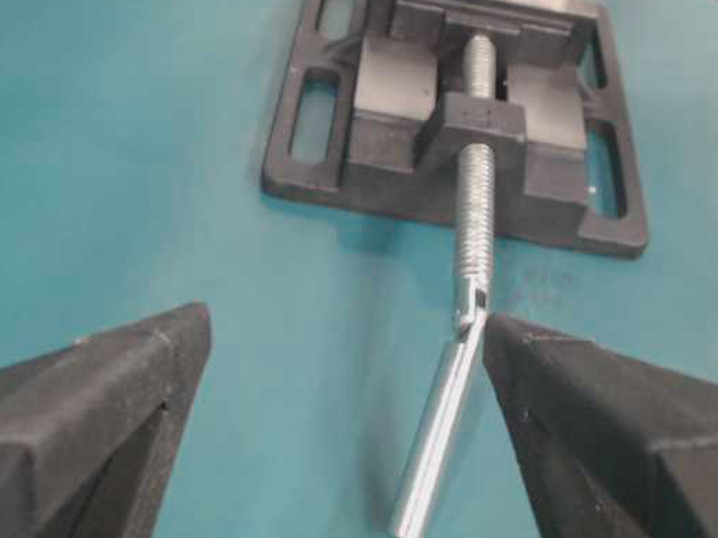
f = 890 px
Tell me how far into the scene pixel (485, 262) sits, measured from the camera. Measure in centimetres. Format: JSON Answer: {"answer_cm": 29.8}
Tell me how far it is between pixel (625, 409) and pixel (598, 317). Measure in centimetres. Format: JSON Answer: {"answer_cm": 25.7}
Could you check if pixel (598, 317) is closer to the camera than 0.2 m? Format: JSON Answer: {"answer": false}
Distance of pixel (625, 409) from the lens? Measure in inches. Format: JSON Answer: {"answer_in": 4.2}
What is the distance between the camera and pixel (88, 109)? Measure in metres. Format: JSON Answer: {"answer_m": 0.384}
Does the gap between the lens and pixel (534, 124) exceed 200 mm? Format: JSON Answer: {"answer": true}
